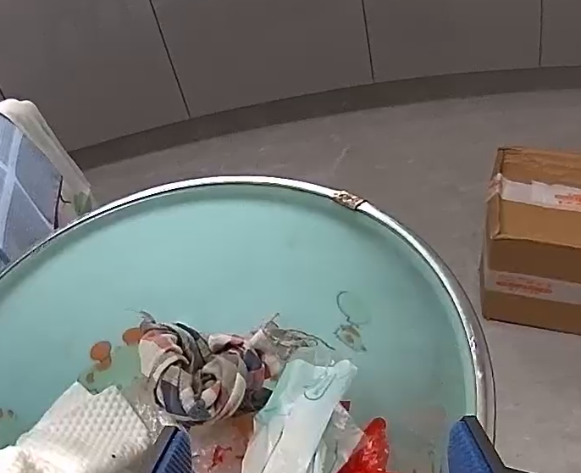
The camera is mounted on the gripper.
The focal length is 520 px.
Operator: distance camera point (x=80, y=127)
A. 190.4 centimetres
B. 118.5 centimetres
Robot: B. 118.5 centimetres
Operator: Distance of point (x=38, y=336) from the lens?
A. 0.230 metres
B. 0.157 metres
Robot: A. 0.230 metres
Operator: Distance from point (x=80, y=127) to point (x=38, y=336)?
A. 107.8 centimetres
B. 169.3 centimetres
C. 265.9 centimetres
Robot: A. 107.8 centimetres
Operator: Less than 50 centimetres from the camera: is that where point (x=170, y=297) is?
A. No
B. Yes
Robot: B. Yes
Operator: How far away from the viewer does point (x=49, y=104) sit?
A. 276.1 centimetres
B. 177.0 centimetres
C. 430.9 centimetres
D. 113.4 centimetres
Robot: D. 113.4 centimetres
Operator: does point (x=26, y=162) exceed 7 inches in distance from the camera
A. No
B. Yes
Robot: B. Yes
